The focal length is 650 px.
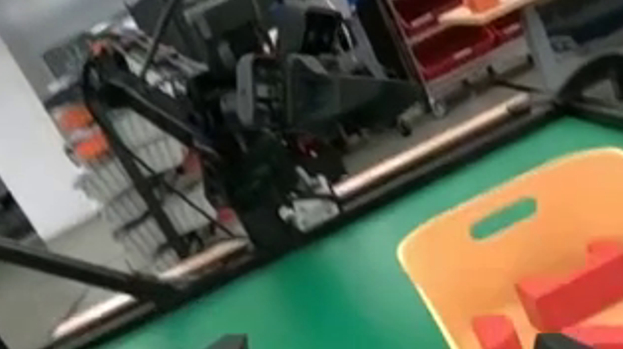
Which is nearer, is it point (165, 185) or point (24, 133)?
point (165, 185)

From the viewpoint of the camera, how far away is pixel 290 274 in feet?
2.20

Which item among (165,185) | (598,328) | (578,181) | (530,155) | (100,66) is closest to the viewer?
(598,328)

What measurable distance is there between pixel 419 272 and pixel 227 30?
0.31 m

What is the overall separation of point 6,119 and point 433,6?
3052mm

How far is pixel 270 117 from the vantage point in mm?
536

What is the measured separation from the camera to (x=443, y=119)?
150.53 inches

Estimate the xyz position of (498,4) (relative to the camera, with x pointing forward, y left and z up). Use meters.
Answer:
(2.361, -0.671, 0.599)

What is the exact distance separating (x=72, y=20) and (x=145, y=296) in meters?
4.37

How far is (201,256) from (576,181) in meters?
0.54

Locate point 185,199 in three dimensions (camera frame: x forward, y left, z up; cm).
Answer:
(263.0, 51.1, -10.6)

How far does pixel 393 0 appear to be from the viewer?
388.5 cm

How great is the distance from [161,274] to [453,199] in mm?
378

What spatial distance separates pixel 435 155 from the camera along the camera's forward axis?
2.451 ft

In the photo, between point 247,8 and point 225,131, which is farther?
point 225,131

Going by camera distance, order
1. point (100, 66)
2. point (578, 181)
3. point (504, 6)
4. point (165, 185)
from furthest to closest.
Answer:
point (165, 185), point (504, 6), point (100, 66), point (578, 181)

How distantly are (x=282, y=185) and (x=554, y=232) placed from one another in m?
0.37

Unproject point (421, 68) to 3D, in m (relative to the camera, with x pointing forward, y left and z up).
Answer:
(3.942, -0.662, 0.626)

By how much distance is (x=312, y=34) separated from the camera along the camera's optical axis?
576 millimetres

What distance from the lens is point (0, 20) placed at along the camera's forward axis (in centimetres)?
459.3

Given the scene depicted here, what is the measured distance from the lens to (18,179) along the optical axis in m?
4.74

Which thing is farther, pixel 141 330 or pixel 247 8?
pixel 141 330

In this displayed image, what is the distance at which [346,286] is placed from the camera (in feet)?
1.89
